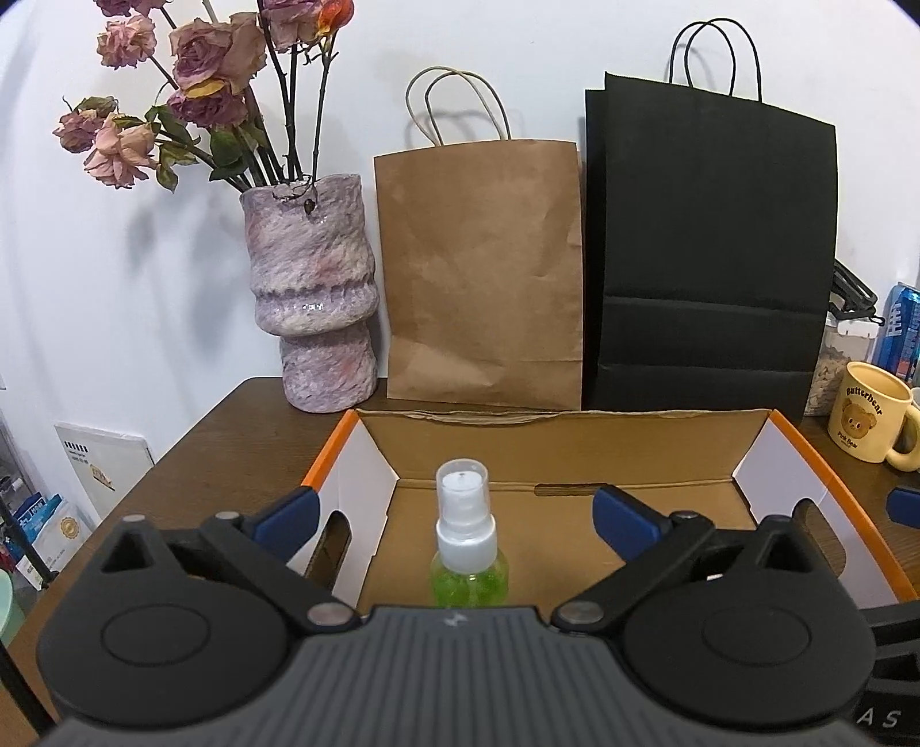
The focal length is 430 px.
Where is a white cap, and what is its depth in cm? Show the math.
Location: (467, 543)
Opposite edges: (439, 518), (491, 514)
Apparent size = √((491 − 439)² + (518 − 514)²) = 52 px
Real size ≈ 1.8 cm
Distance = focal length × real size ÷ apparent size = 430 × 1.8 ÷ 52 = 14.9 cm
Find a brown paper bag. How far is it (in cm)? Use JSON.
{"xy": [480, 224], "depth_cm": 39.1}
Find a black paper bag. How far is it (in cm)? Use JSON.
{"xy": [713, 231], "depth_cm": 31.4}
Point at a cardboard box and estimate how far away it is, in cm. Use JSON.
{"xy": [736, 468], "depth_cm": 30.0}
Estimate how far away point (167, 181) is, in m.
0.31
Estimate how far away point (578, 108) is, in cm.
37.4
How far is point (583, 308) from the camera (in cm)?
40.5
